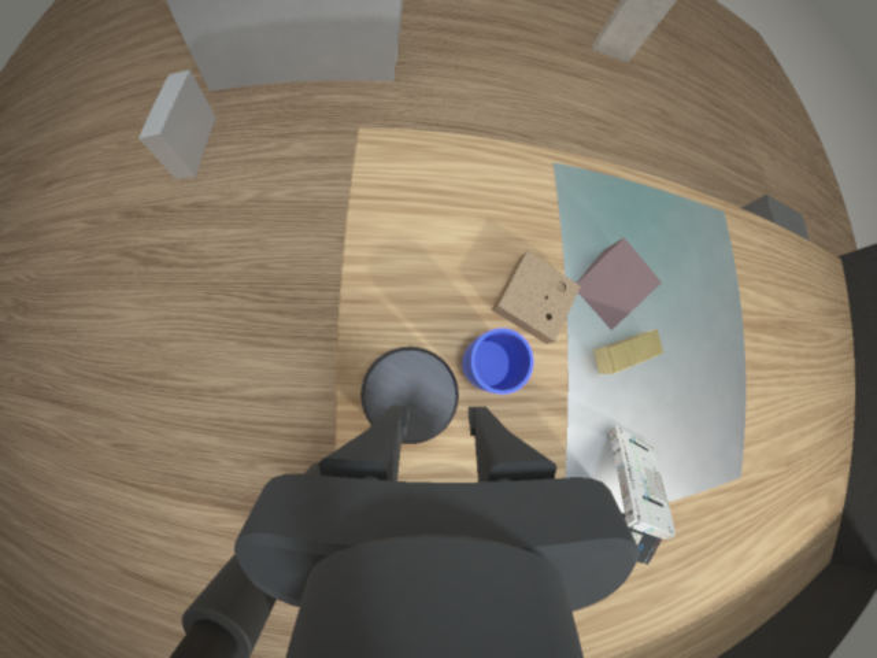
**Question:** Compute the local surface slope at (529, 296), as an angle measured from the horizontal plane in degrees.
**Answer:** roughly 0°

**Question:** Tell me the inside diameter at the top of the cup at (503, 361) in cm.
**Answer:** roughly 4.9 centimeters

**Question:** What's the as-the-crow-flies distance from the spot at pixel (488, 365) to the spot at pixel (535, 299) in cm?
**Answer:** roughly 7.8 centimeters

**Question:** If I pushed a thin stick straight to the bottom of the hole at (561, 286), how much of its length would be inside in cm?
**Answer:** roughly 0.4 centimeters

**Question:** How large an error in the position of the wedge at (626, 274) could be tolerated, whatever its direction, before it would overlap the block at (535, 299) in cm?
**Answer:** roughly 0.5 centimeters

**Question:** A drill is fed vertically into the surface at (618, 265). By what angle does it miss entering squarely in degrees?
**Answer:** roughly 33°

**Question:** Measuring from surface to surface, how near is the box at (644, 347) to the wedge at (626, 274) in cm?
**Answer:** roughly 1.3 centimeters

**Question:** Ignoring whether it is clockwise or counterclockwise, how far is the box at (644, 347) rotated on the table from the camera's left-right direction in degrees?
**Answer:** roughly 15°

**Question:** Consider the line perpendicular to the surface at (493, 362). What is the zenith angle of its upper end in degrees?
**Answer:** roughly 0°

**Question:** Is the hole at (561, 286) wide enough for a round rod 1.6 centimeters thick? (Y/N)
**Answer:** N

